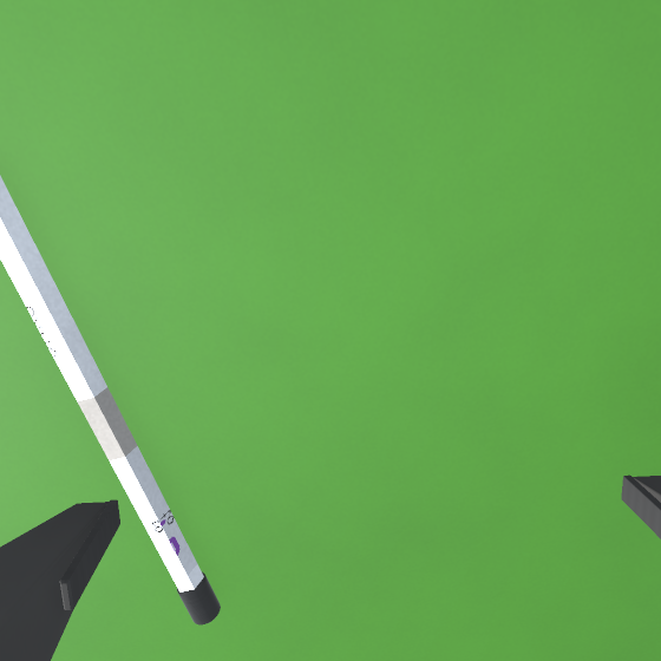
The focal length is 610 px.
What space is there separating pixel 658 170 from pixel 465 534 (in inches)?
3.41

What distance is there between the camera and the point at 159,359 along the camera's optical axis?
0.396 feet

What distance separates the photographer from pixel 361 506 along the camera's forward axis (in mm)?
137

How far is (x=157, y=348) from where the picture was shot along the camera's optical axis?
0.120m

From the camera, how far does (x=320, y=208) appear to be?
4.28 inches

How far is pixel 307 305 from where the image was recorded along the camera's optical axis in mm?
116

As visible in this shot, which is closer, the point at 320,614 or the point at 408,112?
the point at 408,112

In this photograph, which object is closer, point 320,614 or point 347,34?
point 347,34

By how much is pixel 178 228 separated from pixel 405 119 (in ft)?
0.144

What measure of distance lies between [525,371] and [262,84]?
0.074m

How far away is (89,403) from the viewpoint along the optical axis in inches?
4.61

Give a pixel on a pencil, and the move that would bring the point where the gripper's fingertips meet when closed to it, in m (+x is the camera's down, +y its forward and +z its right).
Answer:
(100, 408), offset (-0.016, 0.005, -0.052)

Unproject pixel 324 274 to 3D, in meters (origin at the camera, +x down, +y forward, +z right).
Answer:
(-0.010, 0.114, -0.001)

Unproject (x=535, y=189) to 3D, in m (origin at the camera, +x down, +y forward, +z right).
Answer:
(-0.025, 0.108, 0.036)

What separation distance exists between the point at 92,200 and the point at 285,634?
0.114 metres

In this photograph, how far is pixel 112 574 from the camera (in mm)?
144

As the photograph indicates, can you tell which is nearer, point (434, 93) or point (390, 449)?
point (434, 93)

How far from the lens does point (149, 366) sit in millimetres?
121
